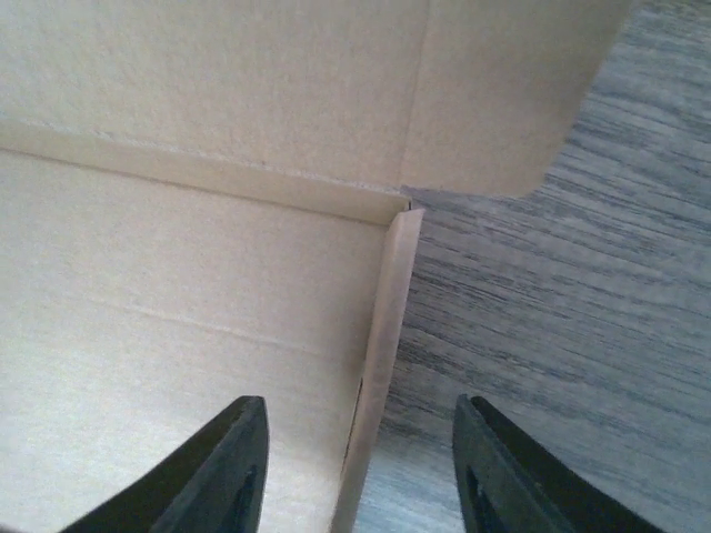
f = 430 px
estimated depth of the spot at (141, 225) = 13.9 cm
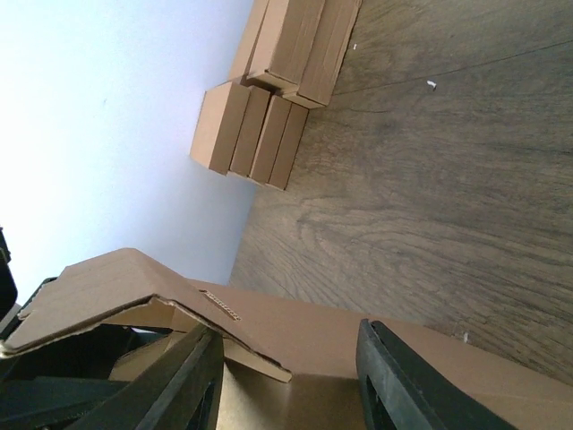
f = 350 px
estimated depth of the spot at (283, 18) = 45.8 cm
